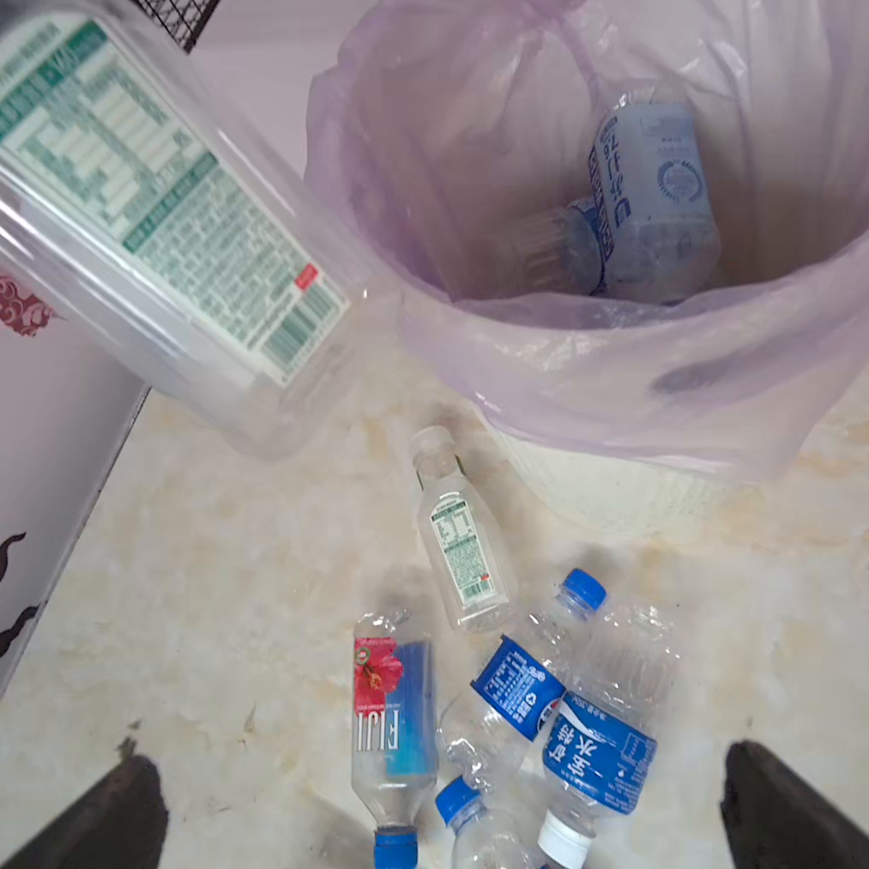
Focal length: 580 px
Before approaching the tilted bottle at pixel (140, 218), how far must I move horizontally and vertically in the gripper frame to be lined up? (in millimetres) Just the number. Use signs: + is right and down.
[-63, -73]

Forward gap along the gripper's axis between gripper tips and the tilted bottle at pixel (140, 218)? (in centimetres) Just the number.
7.1

